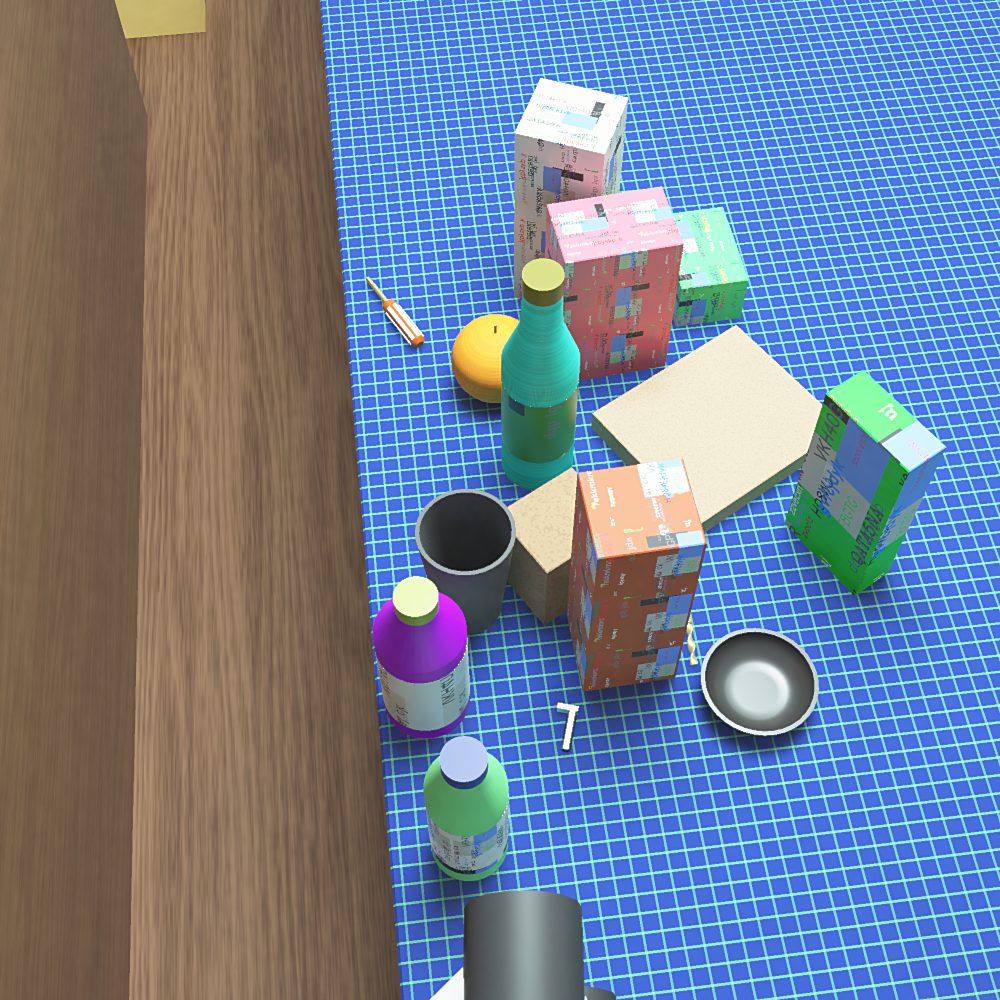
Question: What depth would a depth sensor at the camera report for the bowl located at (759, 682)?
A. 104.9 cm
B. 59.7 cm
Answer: A

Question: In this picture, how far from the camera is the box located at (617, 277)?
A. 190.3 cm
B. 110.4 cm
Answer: B

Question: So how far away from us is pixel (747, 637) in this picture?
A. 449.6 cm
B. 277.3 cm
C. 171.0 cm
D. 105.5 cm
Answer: D

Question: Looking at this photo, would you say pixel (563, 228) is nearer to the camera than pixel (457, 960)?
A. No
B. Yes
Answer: A

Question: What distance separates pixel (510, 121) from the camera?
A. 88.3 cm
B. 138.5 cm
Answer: B

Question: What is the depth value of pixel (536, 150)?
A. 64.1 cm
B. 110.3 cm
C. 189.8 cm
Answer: B

